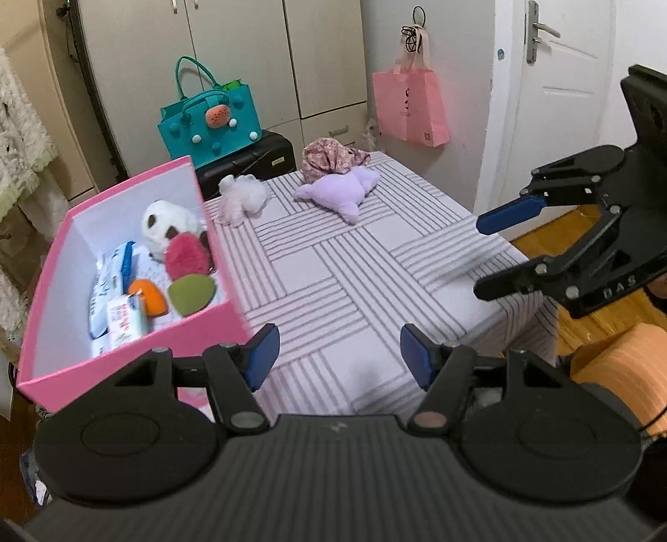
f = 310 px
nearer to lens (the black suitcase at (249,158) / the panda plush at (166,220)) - the panda plush
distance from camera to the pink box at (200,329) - 175 millimeters
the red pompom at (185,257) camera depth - 315 millimeters
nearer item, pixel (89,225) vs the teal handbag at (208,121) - pixel (89,225)
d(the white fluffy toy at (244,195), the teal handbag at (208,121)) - 519 millimeters
